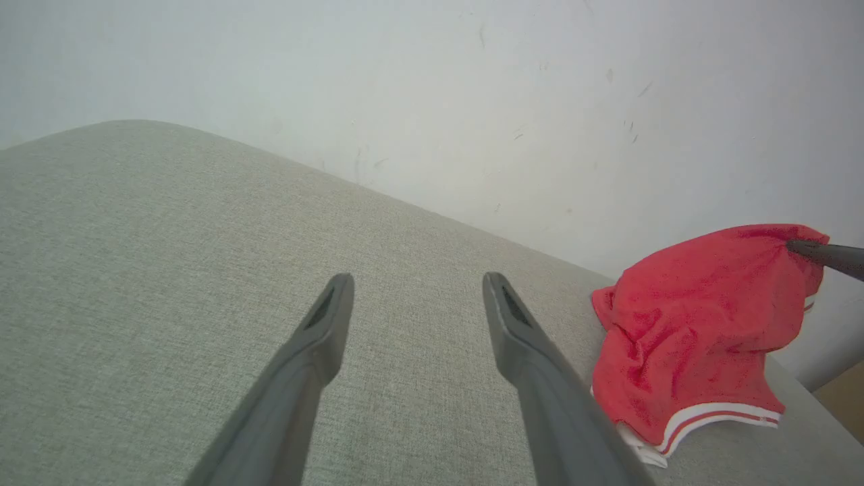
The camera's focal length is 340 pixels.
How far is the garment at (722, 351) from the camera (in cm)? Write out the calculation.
Actual span ≈ 16.2 cm
Opposite edges: (684, 241), (748, 422)
Span in pixels = sqrt((748 - 684)^2 + (422 - 241)^2) = 192 px
Distance from the camera = focal length * actual span / span in pixels = 340 * 16.2 / 192 = 28.7 cm
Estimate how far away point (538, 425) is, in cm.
6.6
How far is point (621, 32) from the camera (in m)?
0.468
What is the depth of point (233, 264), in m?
0.235
